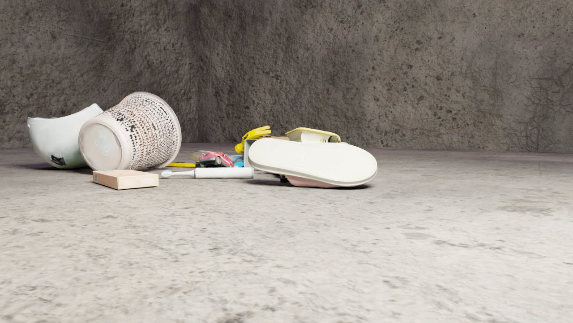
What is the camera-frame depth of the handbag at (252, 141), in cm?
162.3
